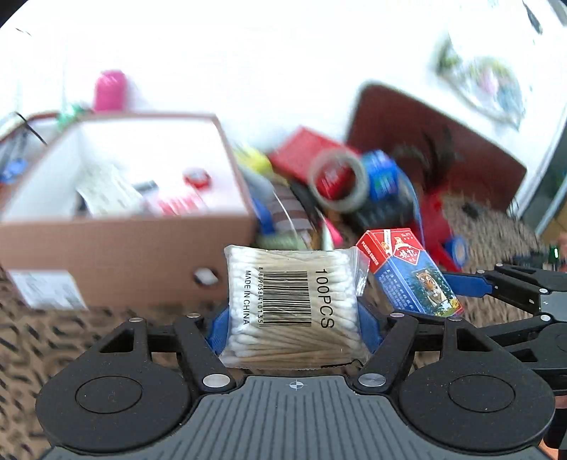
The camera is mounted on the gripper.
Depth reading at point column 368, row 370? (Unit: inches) About 2.6 inches
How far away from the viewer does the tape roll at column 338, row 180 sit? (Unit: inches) About 16.3 inches
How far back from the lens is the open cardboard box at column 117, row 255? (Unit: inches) About 7.1 inches
